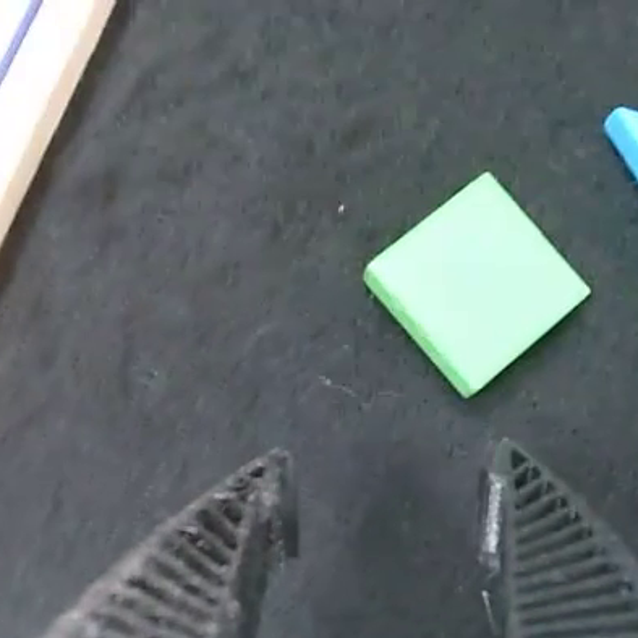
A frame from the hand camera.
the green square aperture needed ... 37 millimetres
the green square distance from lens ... 156 millimetres
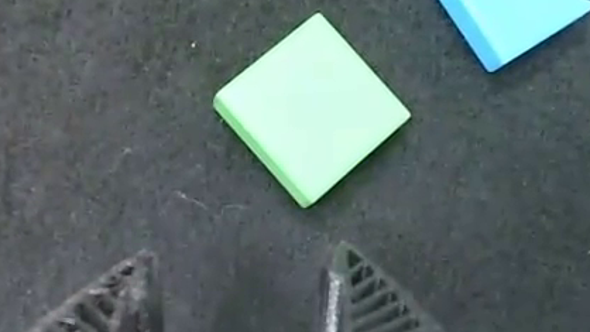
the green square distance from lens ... 157 millimetres
